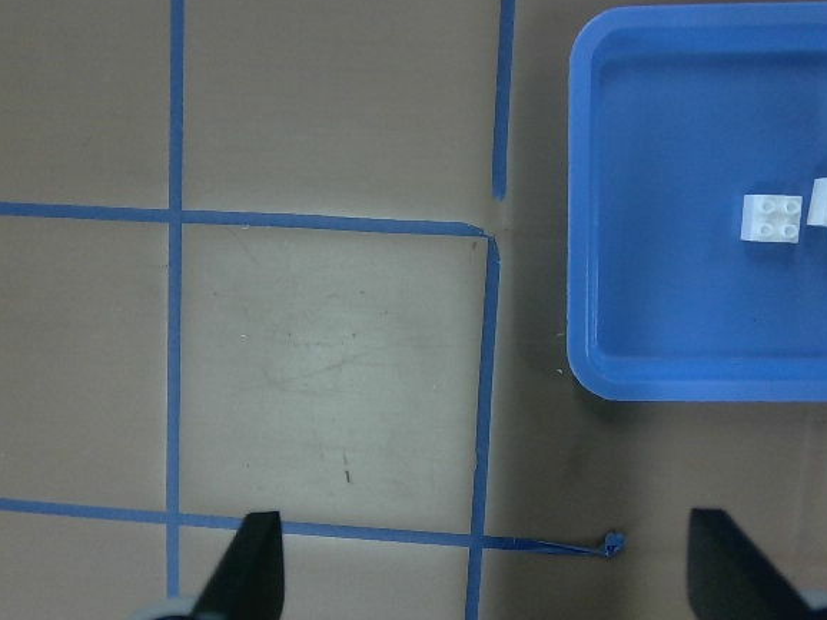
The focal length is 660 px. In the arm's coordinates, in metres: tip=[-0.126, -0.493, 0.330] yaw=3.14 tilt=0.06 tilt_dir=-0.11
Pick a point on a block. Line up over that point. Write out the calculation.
Block: at (771, 218)
Where the gripper would land: (482, 311)
Gap right in the picture ≈ 0.199 m
Gap up in the picture ≈ 0.067 m
Picture right, in the arm's axes = (cos(yaw), sin(yaw)) = (cos(3.14), sin(3.14)) = (-1.000, 0.002)
Picture up, in the arm's axes = (-sin(yaw), cos(yaw)) = (-0.002, -1.000)
Move = gap right × picture right + gap up × picture up = 0.199 × (-1.000, 0.002) + 0.067 × (-0.002, -1.000) = (-0.199, -0.067) m
Goal = tip + move = (-0.126, -0.493) + (-0.199, -0.067) = (-0.325, -0.560) m
Length of the move = √((-0.199)² + (-0.067)²) = 0.210 m
Already lined up (within 0.02 m)? 0.210 ≥ 0.02, so no
